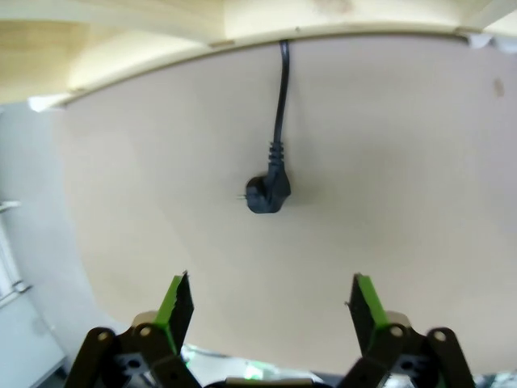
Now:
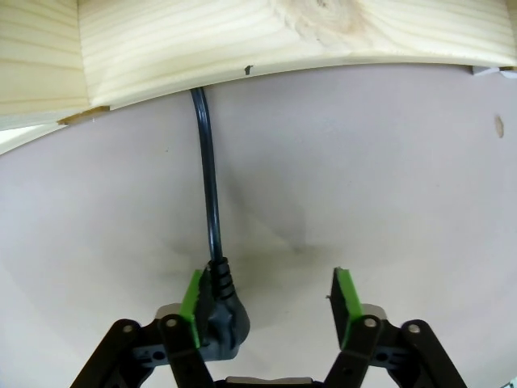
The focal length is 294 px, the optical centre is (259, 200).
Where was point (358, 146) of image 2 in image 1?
[378, 86]
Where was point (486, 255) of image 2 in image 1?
[488, 196]
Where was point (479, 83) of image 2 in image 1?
[477, 54]
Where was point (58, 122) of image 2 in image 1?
[207, 45]
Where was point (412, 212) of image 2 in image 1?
[418, 139]
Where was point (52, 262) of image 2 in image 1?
[173, 144]
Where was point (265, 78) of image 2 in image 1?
[323, 40]
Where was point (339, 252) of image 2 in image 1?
[363, 157]
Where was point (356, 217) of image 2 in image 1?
[376, 134]
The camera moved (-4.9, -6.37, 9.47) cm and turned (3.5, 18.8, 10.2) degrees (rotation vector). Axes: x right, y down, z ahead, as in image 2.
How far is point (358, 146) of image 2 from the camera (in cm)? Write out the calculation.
Same point in image 1: (378, 86)
Lens distortion: too large to triangulate
Estimated depth ≈ 15.8 cm
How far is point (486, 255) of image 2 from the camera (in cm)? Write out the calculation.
Same point in image 1: (488, 196)
Lens distortion: too large to triangulate
Estimated depth ≈ 18.1 cm
